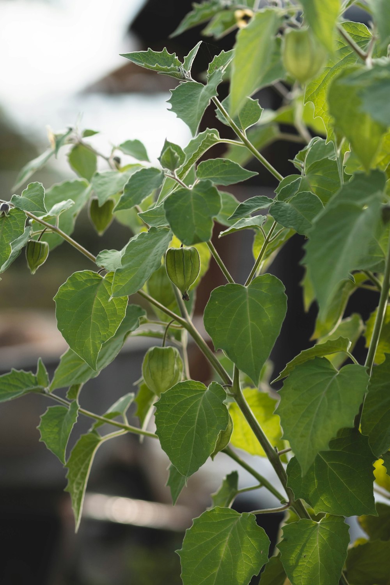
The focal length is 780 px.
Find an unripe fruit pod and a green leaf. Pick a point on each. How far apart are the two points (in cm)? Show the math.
Unripe fruit pod: pixel (302, 54), depth: about 44.1 cm
Green leaf: pixel (344, 233), depth: about 40.7 cm
Offset in the image plane: about 10.5 cm
Depth offset = 44.1 - 40.7 = 3.4 cm
Distance = sqrt(offset in the image plane^2 + depth offset^2) = sqrt(10.5^2 + 3.4^2) = 11.0 cm
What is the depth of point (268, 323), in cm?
52.0
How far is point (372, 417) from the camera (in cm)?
55.2
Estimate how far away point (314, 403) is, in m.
0.52
